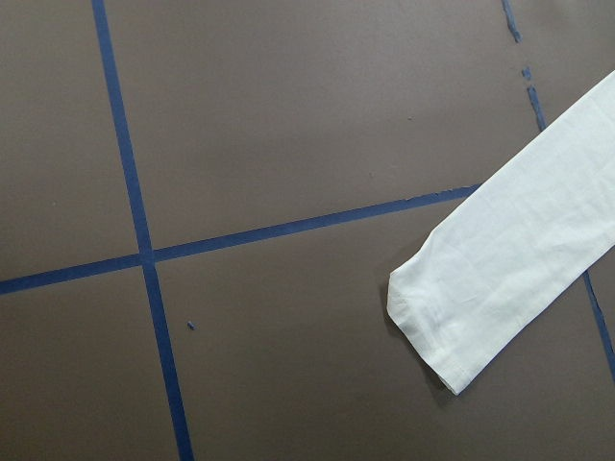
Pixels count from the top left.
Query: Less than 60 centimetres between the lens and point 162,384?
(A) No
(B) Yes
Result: B
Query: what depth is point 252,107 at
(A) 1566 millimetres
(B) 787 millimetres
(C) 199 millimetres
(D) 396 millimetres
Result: D
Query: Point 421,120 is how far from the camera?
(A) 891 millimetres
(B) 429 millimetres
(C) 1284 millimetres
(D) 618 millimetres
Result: B
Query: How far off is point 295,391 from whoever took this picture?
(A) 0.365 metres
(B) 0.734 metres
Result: A
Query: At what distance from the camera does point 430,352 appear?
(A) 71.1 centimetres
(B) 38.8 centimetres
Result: B
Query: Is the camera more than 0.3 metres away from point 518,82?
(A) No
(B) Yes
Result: B
